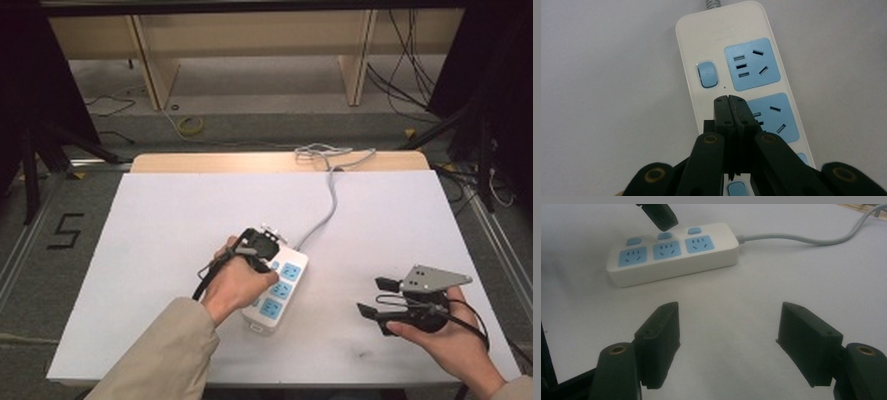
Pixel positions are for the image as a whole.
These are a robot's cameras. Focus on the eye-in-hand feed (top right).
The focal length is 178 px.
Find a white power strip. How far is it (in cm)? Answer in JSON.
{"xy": [704, 45], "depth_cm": 13.3}
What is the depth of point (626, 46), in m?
0.163
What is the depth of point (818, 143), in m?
0.148
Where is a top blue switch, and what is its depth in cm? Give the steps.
Pixel: (707, 74)
Edges: (704, 62), (711, 87)
Size in pixels = √((711 - 704)² + (87 - 62)²) = 26 px
Real size ≈ 1.9 cm
Distance = focal length × real size / size in pixels = 178 × 1.9 / 26 = 13.0 cm
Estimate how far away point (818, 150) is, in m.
0.147
